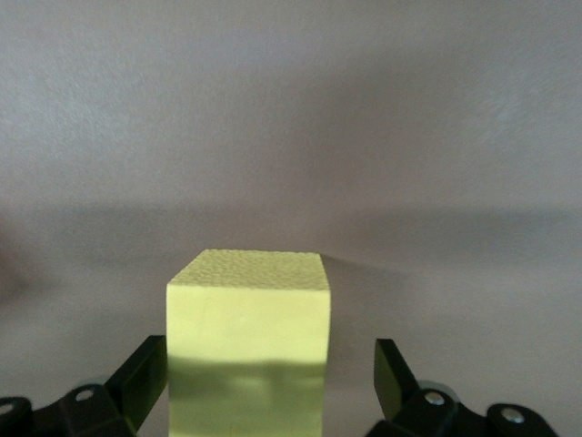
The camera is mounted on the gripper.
In terms of depth, which comes first from the camera: the spot at <70, 232> or the spot at <275, 282>? The spot at <275, 282>.
Which is farther away in this picture, the spot at <346, 36> or the spot at <350, 378>? The spot at <350, 378>.
The spot at <1, 297> is how far from the camera (millimetres)? Say it as you would aloud. One hundred eighty-seven millimetres.
